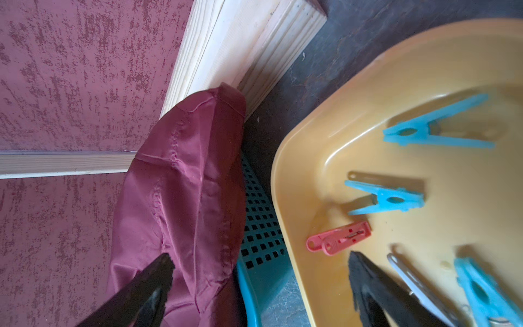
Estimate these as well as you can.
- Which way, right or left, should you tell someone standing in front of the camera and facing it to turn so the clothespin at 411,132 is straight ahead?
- left
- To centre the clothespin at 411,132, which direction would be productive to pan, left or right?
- right
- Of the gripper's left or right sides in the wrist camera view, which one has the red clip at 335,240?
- right
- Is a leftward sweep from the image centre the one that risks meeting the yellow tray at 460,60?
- no
